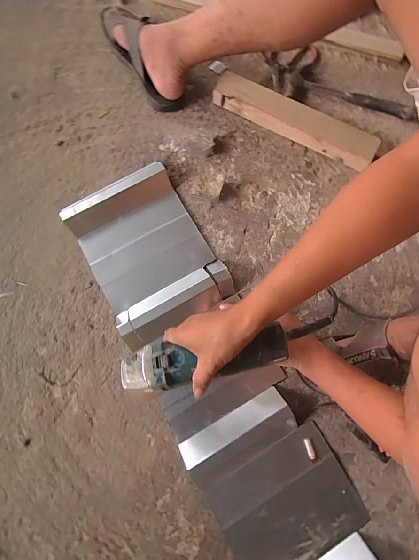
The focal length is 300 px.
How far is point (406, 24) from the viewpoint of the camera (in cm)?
34.3

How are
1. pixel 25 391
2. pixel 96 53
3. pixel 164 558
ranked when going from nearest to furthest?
pixel 164 558, pixel 25 391, pixel 96 53

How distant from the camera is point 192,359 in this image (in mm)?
416

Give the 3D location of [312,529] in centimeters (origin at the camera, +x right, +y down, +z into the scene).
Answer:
(16.8, 40.7, 49.6)

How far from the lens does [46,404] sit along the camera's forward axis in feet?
1.741

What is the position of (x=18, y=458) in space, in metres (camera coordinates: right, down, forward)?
(-0.325, 0.303, 0.517)

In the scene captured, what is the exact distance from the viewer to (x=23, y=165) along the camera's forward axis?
63.6 centimetres

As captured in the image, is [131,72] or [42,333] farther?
[131,72]

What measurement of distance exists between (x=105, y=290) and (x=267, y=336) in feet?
1.079

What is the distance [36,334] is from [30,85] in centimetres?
55.9

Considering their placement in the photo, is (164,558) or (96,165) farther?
(96,165)

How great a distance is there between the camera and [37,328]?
1.828 ft

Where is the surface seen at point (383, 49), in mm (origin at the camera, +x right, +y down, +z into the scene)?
(403, -532, 702)

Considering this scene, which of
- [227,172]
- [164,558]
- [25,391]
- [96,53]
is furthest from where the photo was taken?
[96,53]

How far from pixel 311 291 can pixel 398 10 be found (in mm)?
325

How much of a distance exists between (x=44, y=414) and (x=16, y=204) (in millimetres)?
413

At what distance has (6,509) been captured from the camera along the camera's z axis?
0.500 metres

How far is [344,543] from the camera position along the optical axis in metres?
0.485

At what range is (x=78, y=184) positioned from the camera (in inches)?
24.77

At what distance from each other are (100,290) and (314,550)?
565mm

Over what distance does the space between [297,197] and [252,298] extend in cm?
35.1

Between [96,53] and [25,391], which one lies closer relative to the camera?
[25,391]

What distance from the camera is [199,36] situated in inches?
20.78
